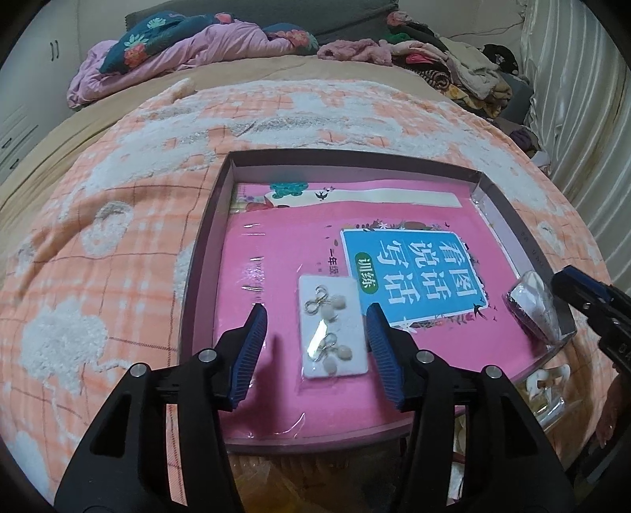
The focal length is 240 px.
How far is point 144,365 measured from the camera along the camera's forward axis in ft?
0.20

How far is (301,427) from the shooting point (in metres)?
0.11

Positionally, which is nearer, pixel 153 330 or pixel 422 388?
pixel 422 388

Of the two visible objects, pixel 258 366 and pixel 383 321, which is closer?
pixel 383 321

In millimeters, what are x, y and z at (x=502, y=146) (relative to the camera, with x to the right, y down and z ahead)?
(476, -265, 438)

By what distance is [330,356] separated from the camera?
12.8 centimetres

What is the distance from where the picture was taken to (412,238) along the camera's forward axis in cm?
20.1

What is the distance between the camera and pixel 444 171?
0.25 metres

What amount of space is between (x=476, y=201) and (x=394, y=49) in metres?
1.58

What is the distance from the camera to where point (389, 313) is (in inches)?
6.12

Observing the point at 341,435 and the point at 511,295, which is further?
the point at 511,295

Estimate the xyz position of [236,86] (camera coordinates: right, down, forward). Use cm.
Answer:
(-20.3, -42.6, 50.0)

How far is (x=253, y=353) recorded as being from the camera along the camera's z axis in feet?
0.30

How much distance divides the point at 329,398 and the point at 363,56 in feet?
4.79

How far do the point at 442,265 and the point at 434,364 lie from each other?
136 millimetres

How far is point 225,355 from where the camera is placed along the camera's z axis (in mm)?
77

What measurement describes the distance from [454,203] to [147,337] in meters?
0.33

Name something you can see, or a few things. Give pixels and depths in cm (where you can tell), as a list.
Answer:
- bag (532, 304)
- shallow pink box (205, 253): 14.6 cm
- pink book (300, 253): 18.2 cm
- white earring card (333, 328): 13.7 cm
